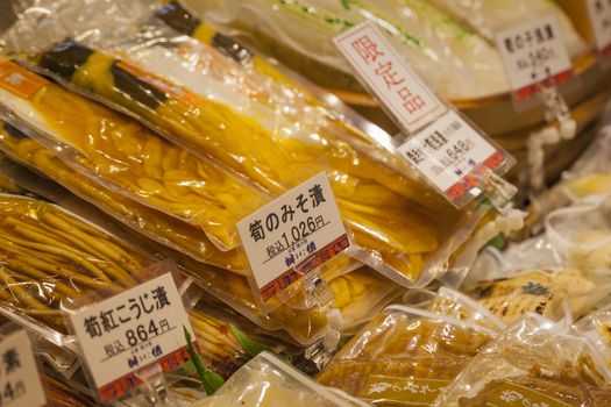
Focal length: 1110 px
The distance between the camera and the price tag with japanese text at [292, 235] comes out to 71.8 centimetres.
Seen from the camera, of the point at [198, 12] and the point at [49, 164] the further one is the point at [198, 12].
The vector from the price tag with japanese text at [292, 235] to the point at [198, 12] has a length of 26.4 centimetres.
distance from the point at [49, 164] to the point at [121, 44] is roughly 13.3 centimetres
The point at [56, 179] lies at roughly 74.1 centimetres from the camera.
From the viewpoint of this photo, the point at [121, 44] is 83.1 centimetres away.
